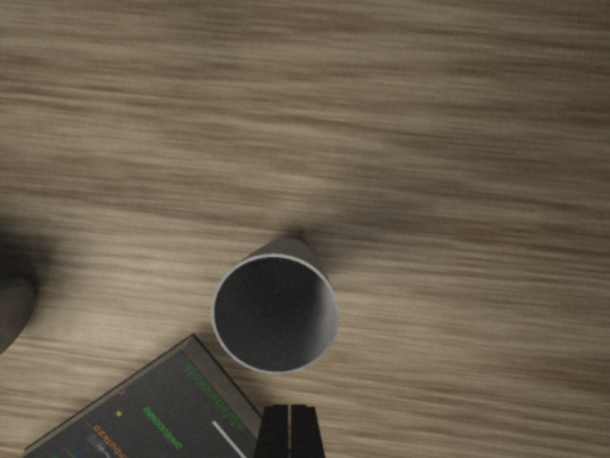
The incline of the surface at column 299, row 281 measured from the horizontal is 0°.
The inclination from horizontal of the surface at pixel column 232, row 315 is 85°.
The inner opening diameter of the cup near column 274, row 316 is 5.6 cm.
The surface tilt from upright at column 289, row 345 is 5°.
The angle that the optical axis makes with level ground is 82°.
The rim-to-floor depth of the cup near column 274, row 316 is 8.3 cm.
